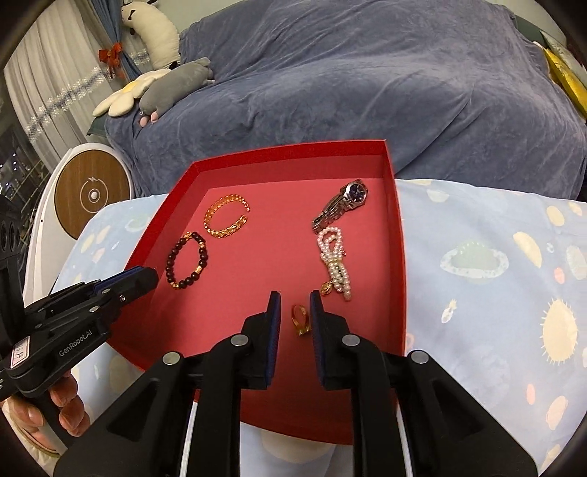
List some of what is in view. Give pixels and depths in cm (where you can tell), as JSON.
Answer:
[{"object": "silver wristwatch", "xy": [343, 205], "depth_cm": 21.1}, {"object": "pale blue cloth", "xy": [494, 265]}, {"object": "gold ring", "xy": [301, 320]}, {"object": "folded pearl strand", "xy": [336, 262]}]

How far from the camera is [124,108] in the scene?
0.757m

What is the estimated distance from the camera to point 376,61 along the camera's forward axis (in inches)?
22.04

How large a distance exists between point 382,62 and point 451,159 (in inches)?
15.63

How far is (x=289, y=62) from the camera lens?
75.2cm

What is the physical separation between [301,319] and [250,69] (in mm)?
1112

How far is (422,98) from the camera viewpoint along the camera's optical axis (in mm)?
458

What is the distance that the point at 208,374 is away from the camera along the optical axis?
0.188ft

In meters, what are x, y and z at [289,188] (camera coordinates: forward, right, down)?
(0.257, -0.005, -0.058)

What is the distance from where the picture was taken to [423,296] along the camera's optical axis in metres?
0.145

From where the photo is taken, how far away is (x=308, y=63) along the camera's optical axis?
0.693 metres

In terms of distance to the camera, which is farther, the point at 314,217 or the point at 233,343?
the point at 314,217

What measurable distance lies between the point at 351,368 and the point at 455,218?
183 millimetres

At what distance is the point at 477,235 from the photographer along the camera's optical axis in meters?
0.156

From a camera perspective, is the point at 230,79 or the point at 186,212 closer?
the point at 186,212

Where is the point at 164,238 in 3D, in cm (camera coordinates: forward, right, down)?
(23.0, -14.8, 0.0)

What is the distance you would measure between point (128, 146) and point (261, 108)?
2.549ft

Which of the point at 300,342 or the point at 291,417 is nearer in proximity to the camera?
the point at 291,417
